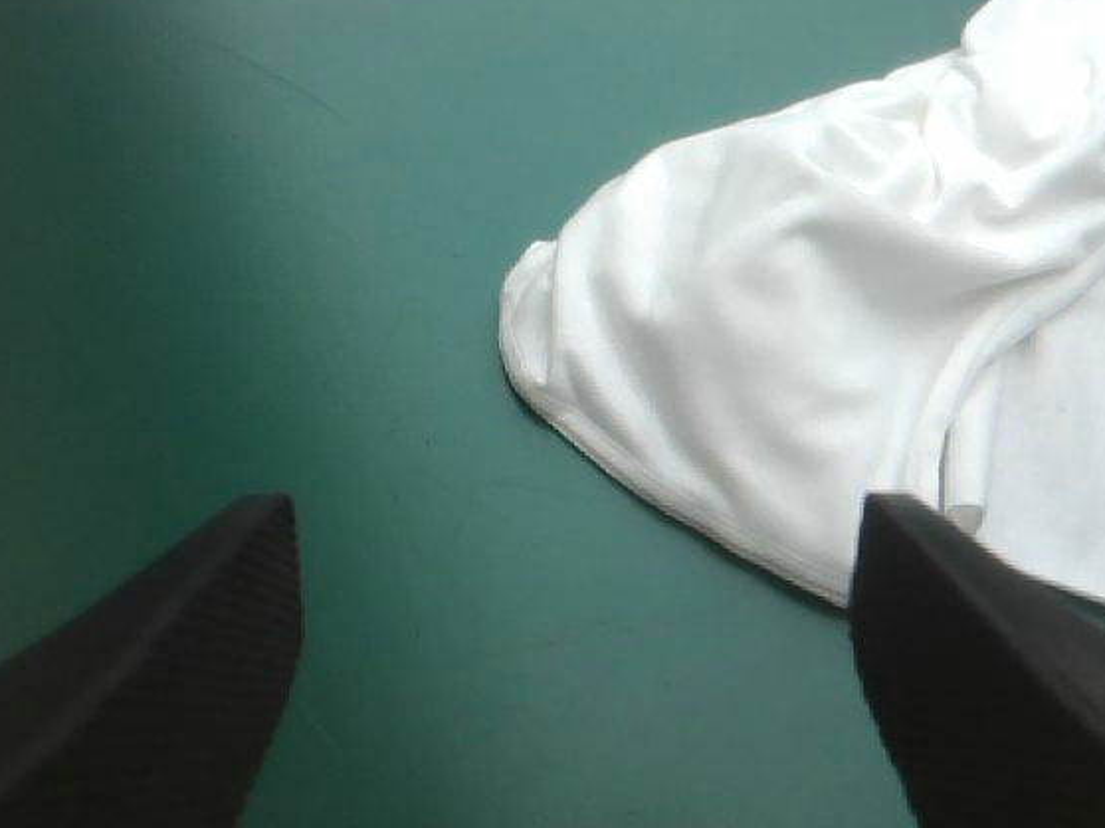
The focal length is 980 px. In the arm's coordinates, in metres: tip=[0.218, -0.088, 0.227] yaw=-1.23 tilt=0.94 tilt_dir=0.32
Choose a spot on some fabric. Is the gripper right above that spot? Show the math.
Fabric: at (763, 327)
Where the gripper would land: (578, 758)
Gap right in the image: about 0.055 m
Gap up in the image: about 0.105 m
Image right, in the arm's axes = (cos(yaw), sin(yaw)) = (cos(-1.23), sin(-1.23)) = (0.334, -0.942)
Image up, in the arm's axes = (-sin(yaw), cos(yaw)) = (0.942, 0.334)
Move = gap right * image right + gap up * image up = 0.055 * (0.334, -0.942) + 0.105 * (0.942, 0.334) = (0.117, -0.017) m
Goal = tip + move = (0.218, -0.088) + (0.117, -0.017) = (0.335, -0.105) m
Length of the move = sqrt(0.117^2 + (-0.017)^2) = 0.118 m
Lined up (within 0.02 m)? 0.118 >= 0.02, so no
